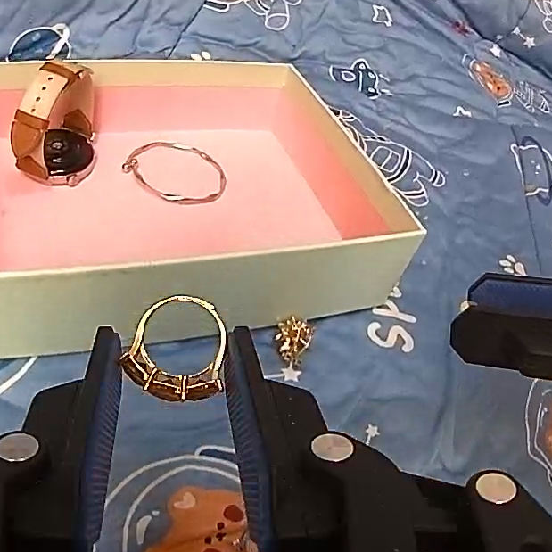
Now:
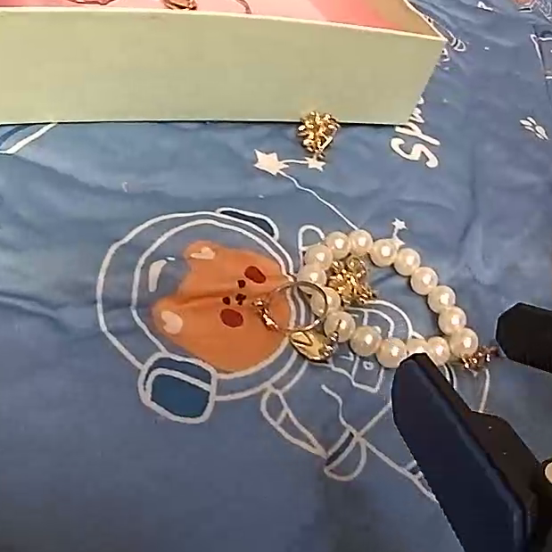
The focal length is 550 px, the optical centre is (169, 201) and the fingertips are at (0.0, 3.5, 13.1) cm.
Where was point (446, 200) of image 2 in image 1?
[420, 387]
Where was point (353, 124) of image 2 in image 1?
[330, 317]
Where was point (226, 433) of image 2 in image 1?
out of view
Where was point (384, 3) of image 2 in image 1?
[361, 177]
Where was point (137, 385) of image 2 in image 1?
out of view
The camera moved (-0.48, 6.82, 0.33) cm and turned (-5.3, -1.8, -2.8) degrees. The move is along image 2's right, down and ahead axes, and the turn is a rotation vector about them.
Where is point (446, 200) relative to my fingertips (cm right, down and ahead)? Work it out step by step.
In image 1: (420, 387)
Lens distortion: too large to triangulate
Depth by eye ≈ 21.5 cm
Right of the camera ≈ 11.9 cm
Down from the camera ≈ -0.1 cm
Offset = (right, down, depth) - fingertips = (11.9, -0.1, 21.5) - (0.0, 3.5, 13.1) = (11.9, -3.6, 8.4) cm
Between the fingers? no
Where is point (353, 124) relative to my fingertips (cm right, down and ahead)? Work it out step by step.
In image 1: (330, 317)
Lens distortion: small
Corrected for the turn = (330, 317) rotated by (5.3, 1.8, 2.8) degrees = (342, 274)
Disparity in y = 274 - 124 = 150 px
Pixels from centre = 274 - 201 = 73 px
Depth = (focal length * move down - pixels from centre * move ahead) / disparity = (550 * 6.82 - 73 * 0.33) / 150 = (3751 - 24.09) / 150 = 3726.91 / 150 = 24.8 cm
Right of the camera ≈ 8.7 cm
Down from the camera ≈ -3.7 cm
Offset = (right, down, depth) - fingertips = (8.7, -3.7, 24.8) - (0.0, 3.5, 13.1) = (8.7, -7.2, 11.7) cm
Between the fingers? no
